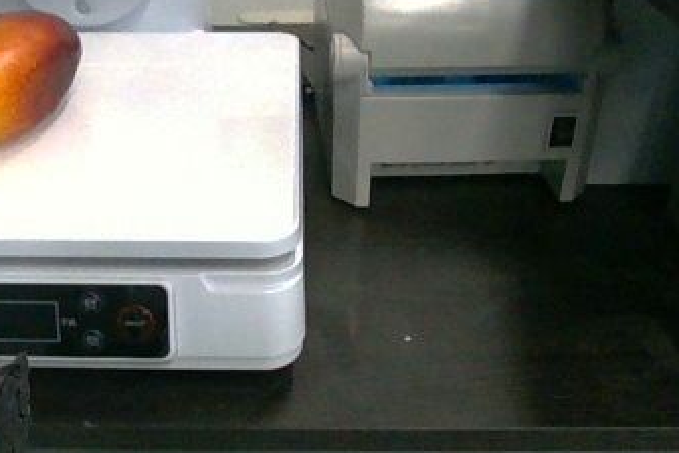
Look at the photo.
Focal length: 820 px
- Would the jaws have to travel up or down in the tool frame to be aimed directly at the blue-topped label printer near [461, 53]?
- down
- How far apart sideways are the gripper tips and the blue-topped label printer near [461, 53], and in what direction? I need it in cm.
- 9.3 centimetres to the right
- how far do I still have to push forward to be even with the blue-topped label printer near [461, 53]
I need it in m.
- 0.402 metres
